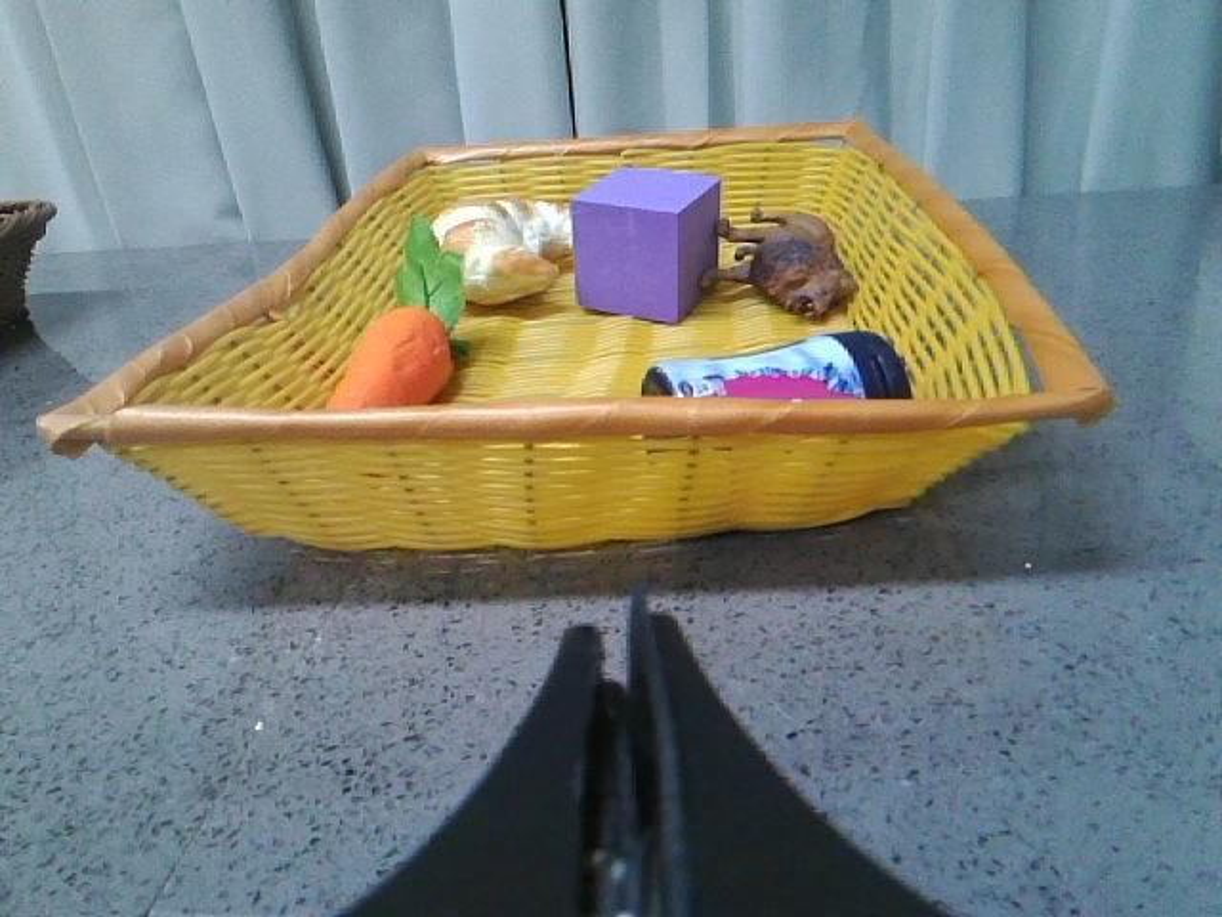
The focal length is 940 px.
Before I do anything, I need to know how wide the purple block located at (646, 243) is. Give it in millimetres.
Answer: 77
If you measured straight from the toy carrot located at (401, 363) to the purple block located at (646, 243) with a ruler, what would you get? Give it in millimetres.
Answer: 148
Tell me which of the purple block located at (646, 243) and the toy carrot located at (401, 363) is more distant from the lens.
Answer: purple block
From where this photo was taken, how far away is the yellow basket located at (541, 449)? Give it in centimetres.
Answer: 25.4
